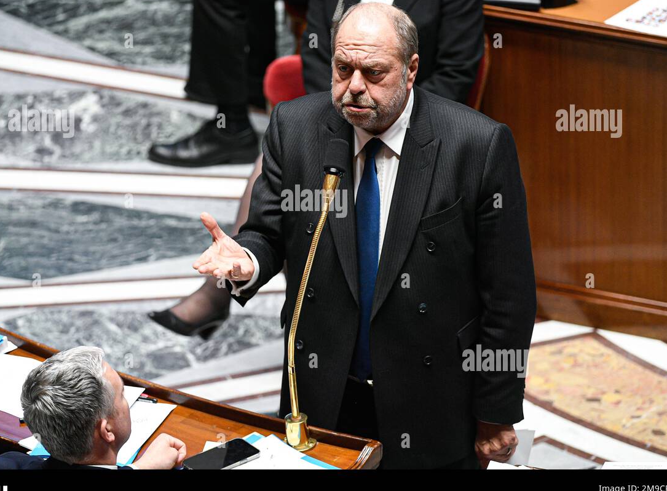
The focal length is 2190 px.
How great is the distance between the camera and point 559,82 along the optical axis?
854cm

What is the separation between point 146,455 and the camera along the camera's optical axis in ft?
15.4

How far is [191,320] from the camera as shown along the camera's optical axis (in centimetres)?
857

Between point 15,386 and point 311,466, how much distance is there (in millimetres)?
1145

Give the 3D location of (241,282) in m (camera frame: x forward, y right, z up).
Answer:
(5.08, -0.21, -0.09)

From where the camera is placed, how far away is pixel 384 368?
17.5ft

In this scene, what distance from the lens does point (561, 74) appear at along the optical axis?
851 centimetres

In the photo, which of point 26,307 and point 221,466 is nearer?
point 221,466

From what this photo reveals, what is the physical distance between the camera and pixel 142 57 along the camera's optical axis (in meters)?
12.9

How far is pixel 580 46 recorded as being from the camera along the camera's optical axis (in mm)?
8363

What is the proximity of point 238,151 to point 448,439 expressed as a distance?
586 cm

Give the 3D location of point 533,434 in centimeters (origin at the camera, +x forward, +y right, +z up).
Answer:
(599, 55, -52)

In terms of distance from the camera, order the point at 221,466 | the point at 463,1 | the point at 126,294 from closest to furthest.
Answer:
the point at 221,466 < the point at 463,1 < the point at 126,294

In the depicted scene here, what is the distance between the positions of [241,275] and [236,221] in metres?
3.77

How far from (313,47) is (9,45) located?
504cm

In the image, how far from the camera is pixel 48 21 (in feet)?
43.6

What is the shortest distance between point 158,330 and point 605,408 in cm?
204

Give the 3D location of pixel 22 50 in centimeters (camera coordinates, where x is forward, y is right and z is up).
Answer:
(1276, -182, 114)

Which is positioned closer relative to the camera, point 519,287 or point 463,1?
point 519,287

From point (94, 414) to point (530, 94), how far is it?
183 inches

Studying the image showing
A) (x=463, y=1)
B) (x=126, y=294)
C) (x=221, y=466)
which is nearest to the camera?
(x=221, y=466)

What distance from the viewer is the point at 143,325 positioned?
9.07 meters

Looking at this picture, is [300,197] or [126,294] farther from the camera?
[126,294]
